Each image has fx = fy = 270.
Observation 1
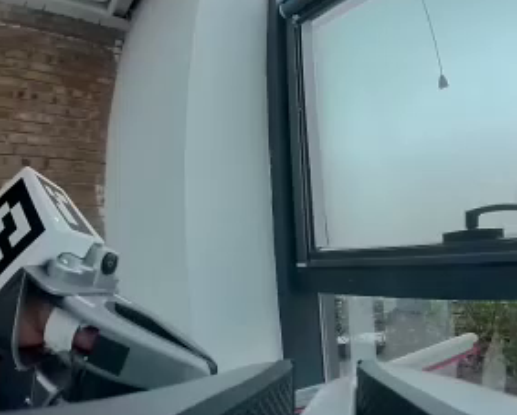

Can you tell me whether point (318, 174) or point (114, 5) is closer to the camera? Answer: point (318, 174)
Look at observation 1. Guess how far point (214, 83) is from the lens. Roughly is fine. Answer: 685 millimeters
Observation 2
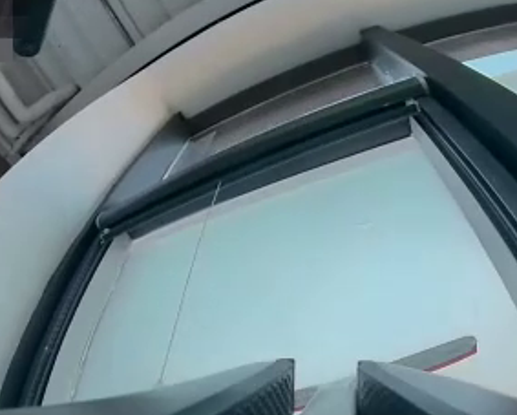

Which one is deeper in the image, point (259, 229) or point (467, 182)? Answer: point (259, 229)
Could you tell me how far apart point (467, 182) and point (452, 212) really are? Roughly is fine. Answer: 64 millimeters
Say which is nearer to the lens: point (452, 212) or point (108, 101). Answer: point (452, 212)
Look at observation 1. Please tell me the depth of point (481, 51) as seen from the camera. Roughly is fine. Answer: 432 millimeters
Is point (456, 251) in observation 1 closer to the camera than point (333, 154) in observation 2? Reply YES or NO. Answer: YES
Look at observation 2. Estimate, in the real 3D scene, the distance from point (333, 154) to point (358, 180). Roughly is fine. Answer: 91 millimeters
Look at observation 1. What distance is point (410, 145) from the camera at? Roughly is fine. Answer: 563 millimeters
